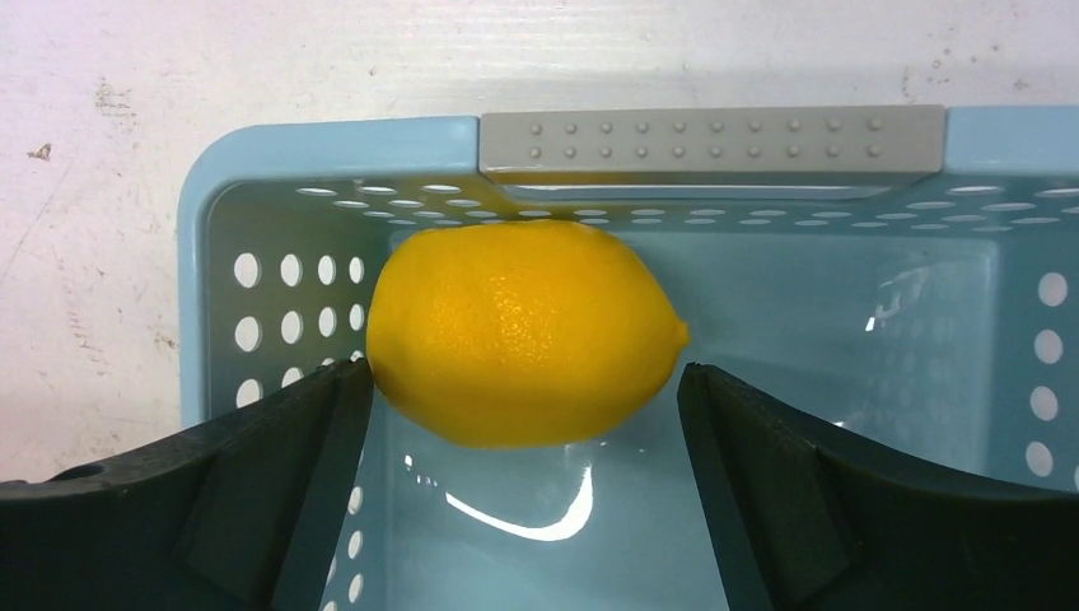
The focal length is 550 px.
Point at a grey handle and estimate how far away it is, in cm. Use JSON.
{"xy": [814, 145], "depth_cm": 9.3}
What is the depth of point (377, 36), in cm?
19.0
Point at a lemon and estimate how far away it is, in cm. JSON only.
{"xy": [529, 334], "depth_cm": 12.6}
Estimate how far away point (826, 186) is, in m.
0.105
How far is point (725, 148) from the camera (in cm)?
9.5
